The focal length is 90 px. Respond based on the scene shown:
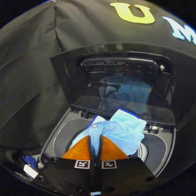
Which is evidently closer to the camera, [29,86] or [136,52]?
[136,52]

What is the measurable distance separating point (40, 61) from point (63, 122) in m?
0.51

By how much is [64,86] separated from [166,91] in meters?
0.28

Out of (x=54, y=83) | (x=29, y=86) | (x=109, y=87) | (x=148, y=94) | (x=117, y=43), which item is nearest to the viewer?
(x=117, y=43)

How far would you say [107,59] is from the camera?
152mm

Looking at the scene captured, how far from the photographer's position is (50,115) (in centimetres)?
65.0

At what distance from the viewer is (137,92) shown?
7.31 inches

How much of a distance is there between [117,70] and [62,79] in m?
0.17

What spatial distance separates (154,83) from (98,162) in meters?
0.17

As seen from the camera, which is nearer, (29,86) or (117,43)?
(117,43)

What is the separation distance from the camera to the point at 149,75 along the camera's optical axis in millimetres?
141

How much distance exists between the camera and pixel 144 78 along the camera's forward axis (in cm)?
15.1

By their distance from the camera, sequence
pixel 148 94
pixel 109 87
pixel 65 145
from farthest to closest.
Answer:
pixel 65 145 → pixel 109 87 → pixel 148 94

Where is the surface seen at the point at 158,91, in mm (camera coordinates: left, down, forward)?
(-127, -17, 157)

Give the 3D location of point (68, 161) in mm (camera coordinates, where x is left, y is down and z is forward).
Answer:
(28, 67, 58)

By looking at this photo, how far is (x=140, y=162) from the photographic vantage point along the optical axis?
0.171 feet

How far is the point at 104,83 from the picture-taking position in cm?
20.3

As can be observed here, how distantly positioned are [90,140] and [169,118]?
214mm

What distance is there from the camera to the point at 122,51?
130 millimetres

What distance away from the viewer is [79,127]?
327 mm

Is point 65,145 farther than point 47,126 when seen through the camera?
No

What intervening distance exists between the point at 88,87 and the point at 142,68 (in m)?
0.14

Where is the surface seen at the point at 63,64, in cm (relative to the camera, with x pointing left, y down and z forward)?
(8.5, -9.7, 19.7)
